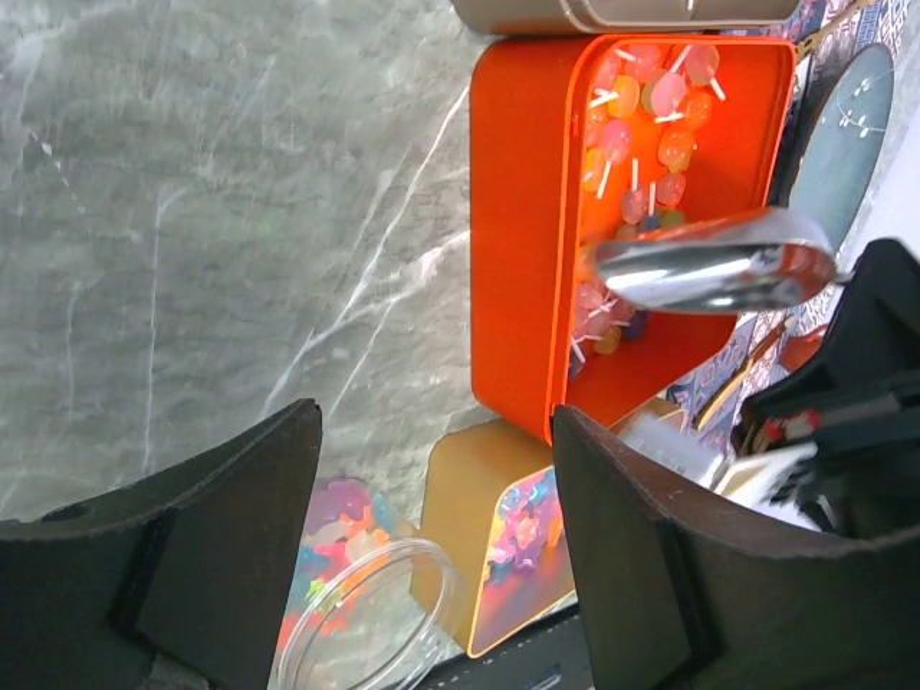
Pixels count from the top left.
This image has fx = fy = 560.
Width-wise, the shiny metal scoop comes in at 4.7 cm.
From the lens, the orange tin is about 22.9 cm away.
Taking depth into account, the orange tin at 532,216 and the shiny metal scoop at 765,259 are 12.4 cm apart.
